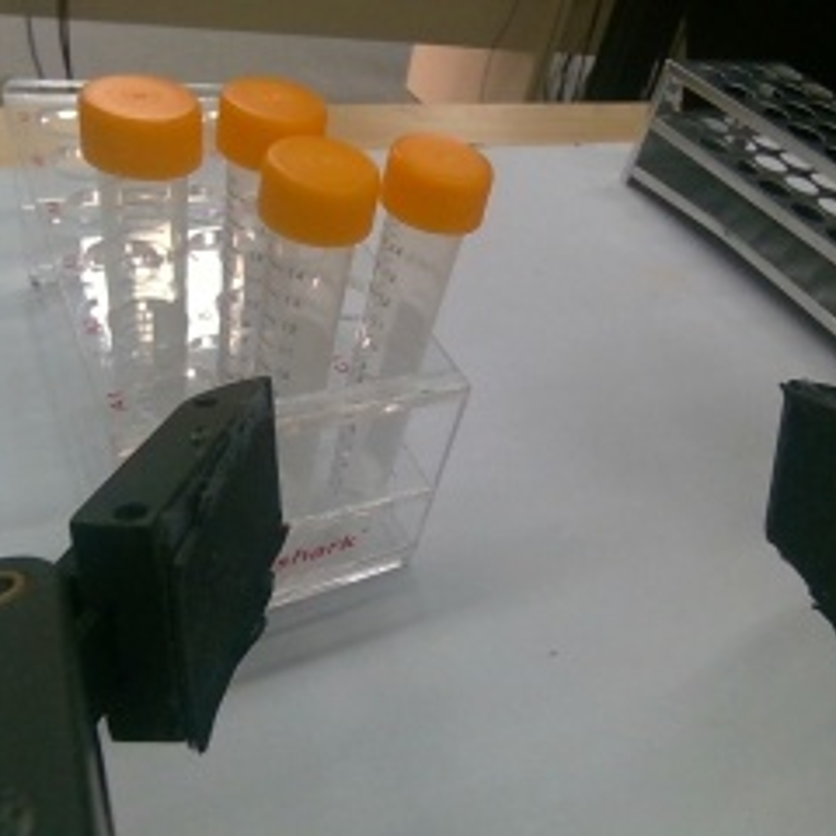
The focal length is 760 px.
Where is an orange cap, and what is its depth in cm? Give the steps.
Position in the image: (137, 109)
Opposite edges: (81, 128), (200, 128)
Size in pixels = 200 - 81 = 119 px
True size ≈ 2.0 cm
Distance = focal length · true size / size in pixels = 760 · 2.0 / 119 = 12.8 cm
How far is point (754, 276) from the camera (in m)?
0.41
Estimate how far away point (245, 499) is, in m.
0.09
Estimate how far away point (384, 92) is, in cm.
223.7
